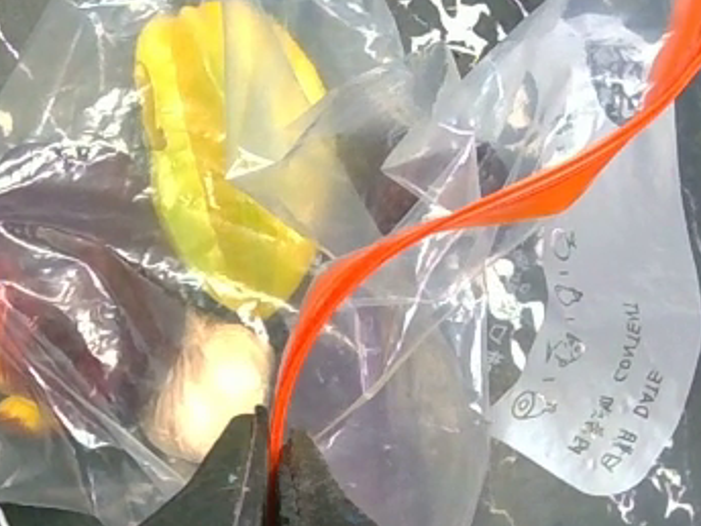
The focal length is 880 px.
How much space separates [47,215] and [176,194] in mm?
41

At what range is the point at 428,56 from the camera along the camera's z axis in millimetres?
329

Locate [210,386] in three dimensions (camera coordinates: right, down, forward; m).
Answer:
(-0.044, 0.039, 0.272)

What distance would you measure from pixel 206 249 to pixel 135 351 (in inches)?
1.53

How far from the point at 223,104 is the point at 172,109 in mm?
16

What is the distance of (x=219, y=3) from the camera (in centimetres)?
29.8

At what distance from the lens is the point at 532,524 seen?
1.058 feet

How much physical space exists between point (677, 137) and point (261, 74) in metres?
0.17

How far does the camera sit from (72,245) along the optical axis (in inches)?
10.61

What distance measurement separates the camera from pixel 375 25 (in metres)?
0.32

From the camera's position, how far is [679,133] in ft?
1.17

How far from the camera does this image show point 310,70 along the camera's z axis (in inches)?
12.14

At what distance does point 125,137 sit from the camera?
11.25 inches

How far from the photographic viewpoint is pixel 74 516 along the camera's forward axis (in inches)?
10.89

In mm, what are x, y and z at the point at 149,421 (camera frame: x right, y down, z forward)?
(-63, 49, 269)

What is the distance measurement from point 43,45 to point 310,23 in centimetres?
9.1

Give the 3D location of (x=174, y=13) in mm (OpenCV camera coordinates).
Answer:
(-59, -82, 295)
